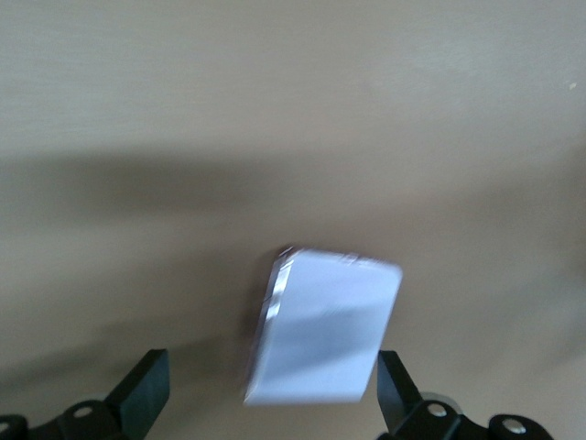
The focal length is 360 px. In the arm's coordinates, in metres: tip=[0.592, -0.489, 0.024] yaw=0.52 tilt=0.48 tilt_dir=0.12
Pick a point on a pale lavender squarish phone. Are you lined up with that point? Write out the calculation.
Pale lavender squarish phone: at (328, 300)
Where the gripper would land: (248, 321)
Error right in the image ~ 0.043 m
Error up in the image ~ 0.007 m
Image right, in the arm's axes = (cos(yaw), sin(yaw)) = (cos(0.52), sin(0.52)) = (0.868, 0.497)
Image up, in the arm's axes = (-sin(yaw), cos(yaw)) = (-0.497, 0.868)
Move = error right * image right + error up * image up = 0.043 * (0.868, 0.497) + 0.007 * (-0.497, 0.868) = (0.034, 0.027) m
Target = tip + move = (0.592, -0.489) + (0.034, 0.027) = (0.626, -0.462) m
Length of the move = sqrt(0.034**2 + 0.027**2) = 0.043 m
Lined up (within 0.02 m)? 0.043 >= 0.02, so no
